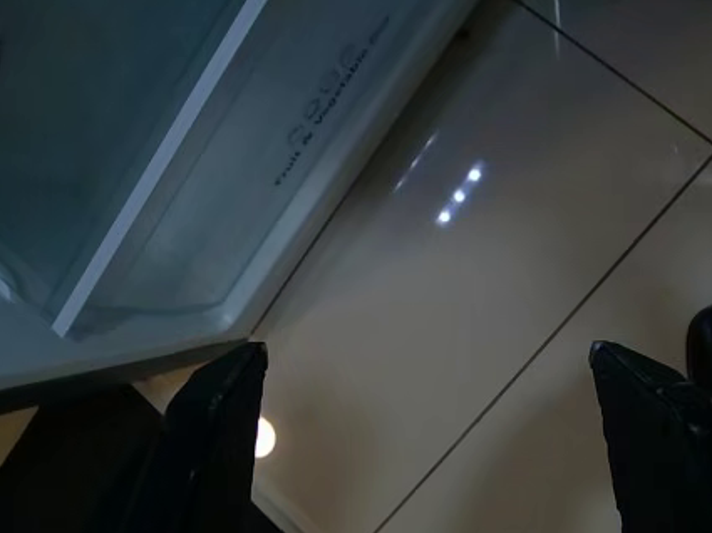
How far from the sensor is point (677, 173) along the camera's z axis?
1.851 feet

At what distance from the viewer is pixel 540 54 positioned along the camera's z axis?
1.936 ft

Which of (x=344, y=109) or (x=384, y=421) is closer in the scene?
(x=344, y=109)

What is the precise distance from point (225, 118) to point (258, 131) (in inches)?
2.04

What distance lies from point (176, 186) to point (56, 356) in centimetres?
12.3

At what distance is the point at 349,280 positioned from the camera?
2.119ft

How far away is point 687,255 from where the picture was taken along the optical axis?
56.3 centimetres

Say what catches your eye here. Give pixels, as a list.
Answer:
- tiled floor [555, 233]

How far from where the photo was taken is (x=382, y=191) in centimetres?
63.3

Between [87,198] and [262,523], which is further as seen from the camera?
[262,523]

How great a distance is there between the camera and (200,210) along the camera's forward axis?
459 millimetres

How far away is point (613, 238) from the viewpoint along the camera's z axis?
58.1 cm

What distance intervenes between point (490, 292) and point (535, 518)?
0.681 ft

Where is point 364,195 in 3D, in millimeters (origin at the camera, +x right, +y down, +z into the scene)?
(8, -65, 638)

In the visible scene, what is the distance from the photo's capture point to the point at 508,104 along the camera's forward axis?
1.965 ft

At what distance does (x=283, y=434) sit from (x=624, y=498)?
0.597 m

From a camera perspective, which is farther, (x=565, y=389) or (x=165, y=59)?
(x=565, y=389)

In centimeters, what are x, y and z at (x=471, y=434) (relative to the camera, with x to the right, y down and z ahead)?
(10.6, 15.5, 61.8)
